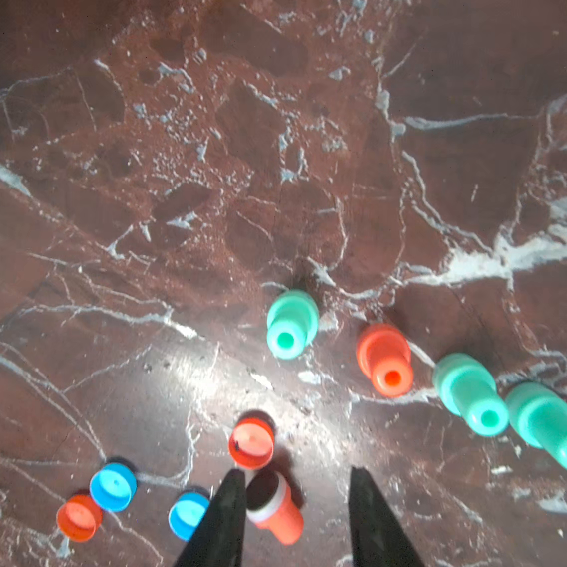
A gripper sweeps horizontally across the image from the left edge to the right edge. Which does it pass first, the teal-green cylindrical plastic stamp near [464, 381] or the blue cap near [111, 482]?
the blue cap

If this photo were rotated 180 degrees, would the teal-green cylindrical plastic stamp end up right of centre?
no

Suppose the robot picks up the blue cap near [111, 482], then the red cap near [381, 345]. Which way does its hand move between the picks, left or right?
right

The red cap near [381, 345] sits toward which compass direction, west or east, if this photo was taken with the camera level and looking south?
west

